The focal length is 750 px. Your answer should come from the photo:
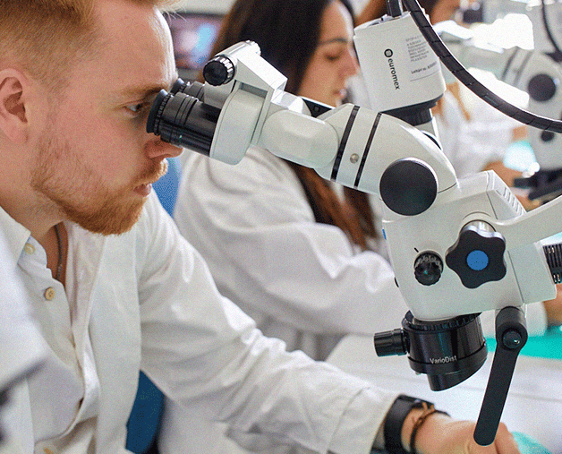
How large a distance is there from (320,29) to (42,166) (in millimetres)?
944

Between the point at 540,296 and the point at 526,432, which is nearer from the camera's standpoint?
the point at 540,296

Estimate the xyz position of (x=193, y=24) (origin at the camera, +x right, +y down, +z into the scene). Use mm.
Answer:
(-443, -1027, 3796)

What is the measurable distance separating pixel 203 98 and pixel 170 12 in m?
0.40

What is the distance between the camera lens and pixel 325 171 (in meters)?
0.65

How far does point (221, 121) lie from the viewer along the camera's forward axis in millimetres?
646

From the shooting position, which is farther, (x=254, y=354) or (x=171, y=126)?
(x=254, y=354)

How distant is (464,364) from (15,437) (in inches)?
16.5

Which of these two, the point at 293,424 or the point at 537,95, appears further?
the point at 537,95

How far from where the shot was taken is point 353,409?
3.36ft

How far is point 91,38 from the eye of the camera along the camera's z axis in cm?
83

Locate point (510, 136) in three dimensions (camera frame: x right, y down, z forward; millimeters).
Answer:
(939, -370, 3102)

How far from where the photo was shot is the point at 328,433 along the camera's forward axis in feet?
3.35

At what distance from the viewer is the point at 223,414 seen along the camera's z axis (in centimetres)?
117

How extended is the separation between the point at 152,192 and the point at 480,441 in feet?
2.30

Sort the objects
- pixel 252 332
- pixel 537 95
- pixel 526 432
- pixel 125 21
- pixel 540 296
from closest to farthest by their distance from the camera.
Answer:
pixel 540 296
pixel 125 21
pixel 526 432
pixel 252 332
pixel 537 95

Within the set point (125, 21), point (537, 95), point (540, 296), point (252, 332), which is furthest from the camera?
point (537, 95)

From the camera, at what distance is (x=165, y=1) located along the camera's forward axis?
913 mm

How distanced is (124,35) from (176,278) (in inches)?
17.9

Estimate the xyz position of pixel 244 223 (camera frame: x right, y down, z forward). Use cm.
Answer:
(-8, -1, 156)

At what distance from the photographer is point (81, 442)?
3.44 feet

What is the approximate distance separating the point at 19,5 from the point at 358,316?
0.89 m

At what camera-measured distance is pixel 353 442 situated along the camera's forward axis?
1.00 m
